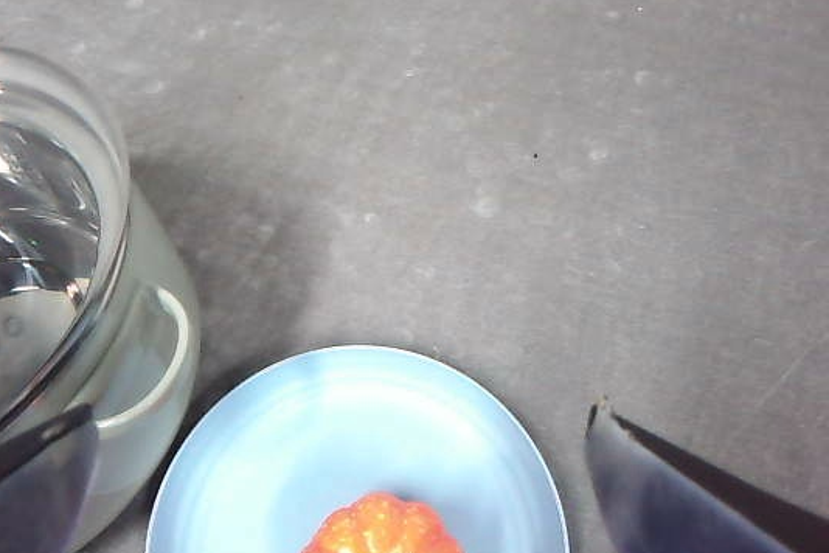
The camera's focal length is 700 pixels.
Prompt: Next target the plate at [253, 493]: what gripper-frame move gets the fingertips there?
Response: Using the gripper's own axes, the move from the fingertips to the plate at [253, 493] is 4.8 cm left, 16.3 cm down and 19.1 cm forward.

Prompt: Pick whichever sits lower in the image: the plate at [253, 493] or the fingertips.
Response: In the image, the plate at [253, 493] appears lower than the fingertips.

